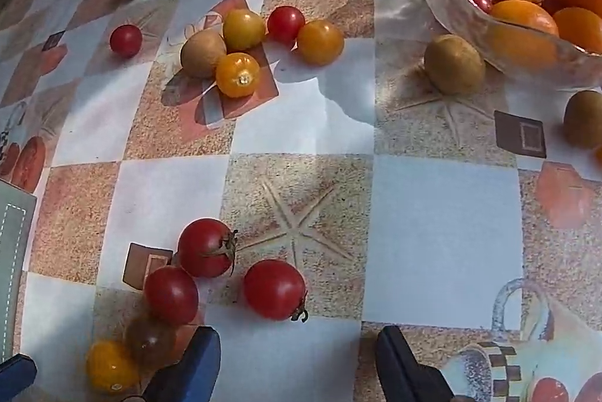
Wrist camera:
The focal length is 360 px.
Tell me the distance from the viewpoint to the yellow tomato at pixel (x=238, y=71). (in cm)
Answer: About 14.7 centimeters from the camera.
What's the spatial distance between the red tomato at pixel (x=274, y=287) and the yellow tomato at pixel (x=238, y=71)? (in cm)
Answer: It's about 9.6 centimeters.
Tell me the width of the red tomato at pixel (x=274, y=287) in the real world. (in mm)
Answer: It measures about 23 millimeters.
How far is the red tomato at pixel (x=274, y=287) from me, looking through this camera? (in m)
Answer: The depth is 0.123 meters.
